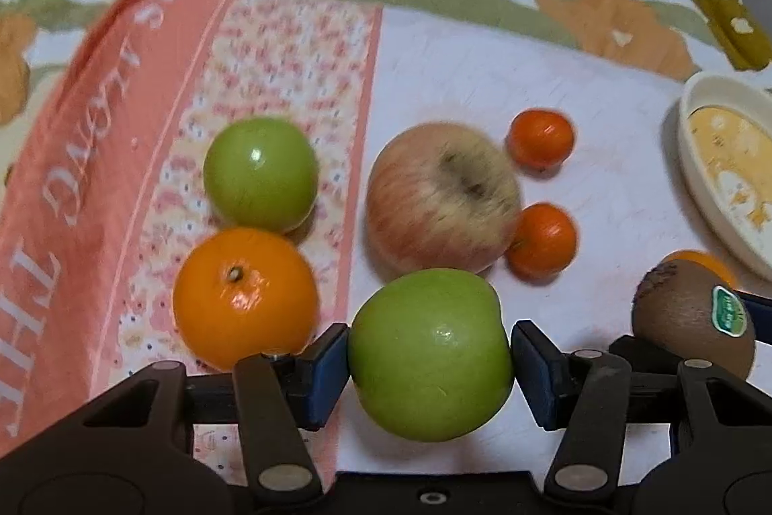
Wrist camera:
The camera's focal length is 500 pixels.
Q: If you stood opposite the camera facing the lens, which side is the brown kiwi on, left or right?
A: Left.
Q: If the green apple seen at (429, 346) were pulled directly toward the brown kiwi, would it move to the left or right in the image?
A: Right.
